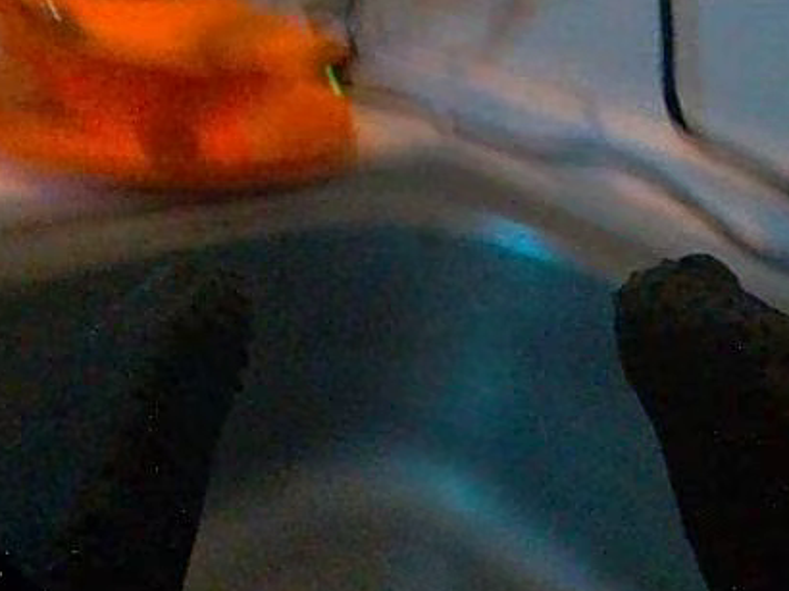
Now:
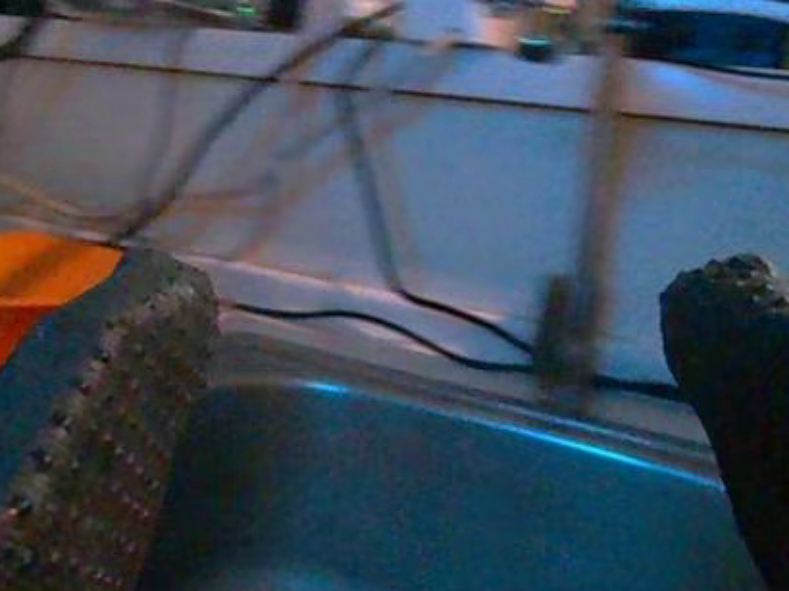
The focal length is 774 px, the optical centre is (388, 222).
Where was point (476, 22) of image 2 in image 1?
out of view
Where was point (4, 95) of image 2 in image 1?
out of view
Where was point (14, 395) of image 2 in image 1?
on the gripper
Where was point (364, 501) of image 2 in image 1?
[566, 416]
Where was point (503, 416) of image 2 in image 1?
out of view
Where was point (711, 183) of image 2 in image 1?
out of view
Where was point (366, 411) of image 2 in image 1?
[591, 293]
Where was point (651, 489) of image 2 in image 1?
out of view
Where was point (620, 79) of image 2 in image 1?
out of view
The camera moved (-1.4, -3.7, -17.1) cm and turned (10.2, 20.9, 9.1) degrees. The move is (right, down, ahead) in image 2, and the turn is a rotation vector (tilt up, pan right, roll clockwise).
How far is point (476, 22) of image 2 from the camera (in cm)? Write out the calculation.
Same point in image 1: out of view, so can't triangulate
Estimated depth ≈ 52.8 cm
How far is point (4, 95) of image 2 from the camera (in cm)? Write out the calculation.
Same point in image 1: out of view, so can't triangulate
Estimated depth ≈ 78.0 cm
